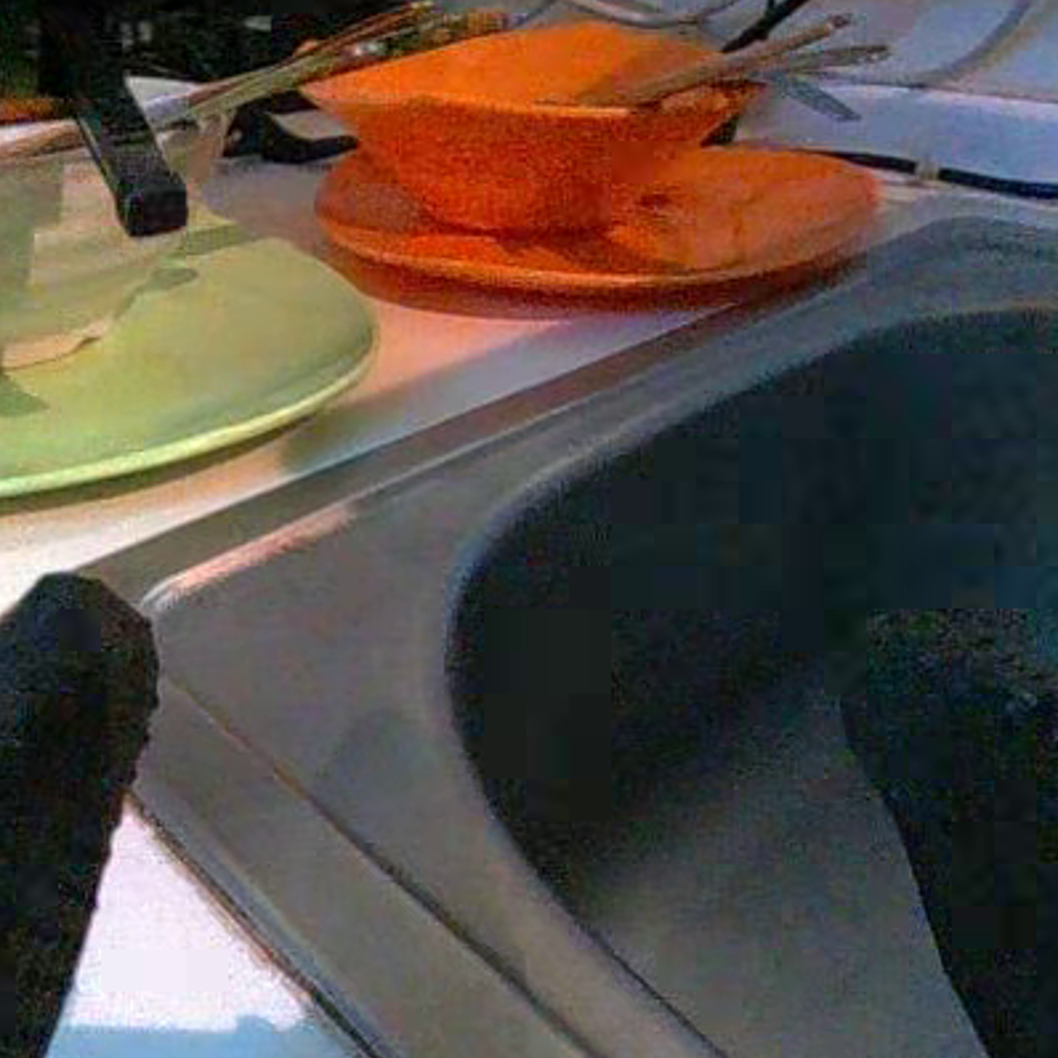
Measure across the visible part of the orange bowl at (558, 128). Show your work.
Physical size ≈ 13.7 cm
Opposite edges: (365, 152), (745, 105)
Size in the image = sqrt((745 - 365)^2 + (152 - 105)^2) = 383 px
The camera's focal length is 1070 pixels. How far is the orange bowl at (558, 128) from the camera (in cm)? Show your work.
Depth = focal length * physical size / size in the image = 1070 * 13.7 / 383 = 38.3 cm
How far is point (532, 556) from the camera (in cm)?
26.5
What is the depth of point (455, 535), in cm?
24.5
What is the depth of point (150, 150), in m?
0.23
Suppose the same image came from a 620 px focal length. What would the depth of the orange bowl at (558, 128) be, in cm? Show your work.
Depth = focal length * physical size / size in the image = 620 * 13.7 / 383 = 22.2 cm
